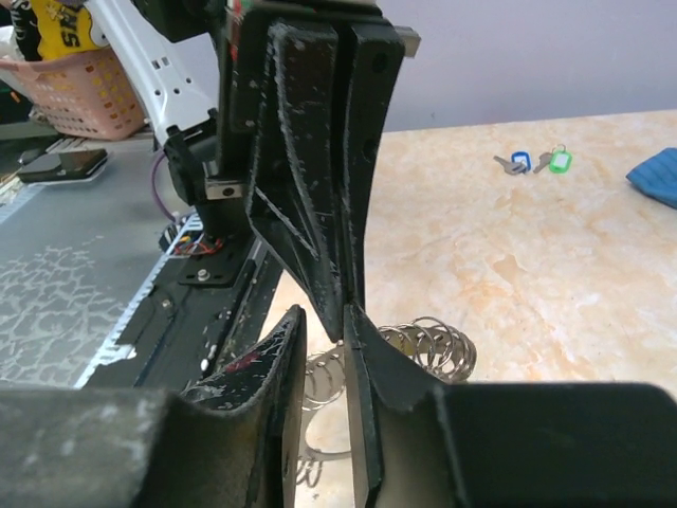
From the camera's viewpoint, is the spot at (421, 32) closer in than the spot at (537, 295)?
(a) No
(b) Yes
(a)
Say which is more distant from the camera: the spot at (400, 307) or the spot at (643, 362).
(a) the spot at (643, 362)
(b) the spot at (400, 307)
(b)
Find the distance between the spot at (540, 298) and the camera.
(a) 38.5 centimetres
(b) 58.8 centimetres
(a)
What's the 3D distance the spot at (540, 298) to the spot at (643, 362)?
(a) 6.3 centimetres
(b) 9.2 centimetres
(b)
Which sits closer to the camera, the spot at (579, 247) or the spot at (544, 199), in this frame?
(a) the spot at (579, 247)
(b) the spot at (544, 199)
(a)
